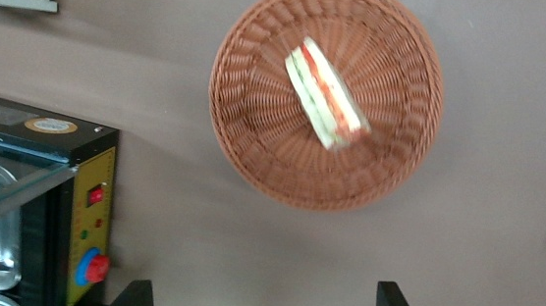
### Vertical direction only, in the image: which way is the sandwich from the black machine at pixel (39, 209), up or down?
Up

### Toward the black machine at pixel (39, 209): must the sandwich shift left or right in the frame?
Left

### For the round reddish-brown wicker basket at pixel (255, 152) to reach the black machine at pixel (39, 209), which vertical direction in the image does it need to move?
Down

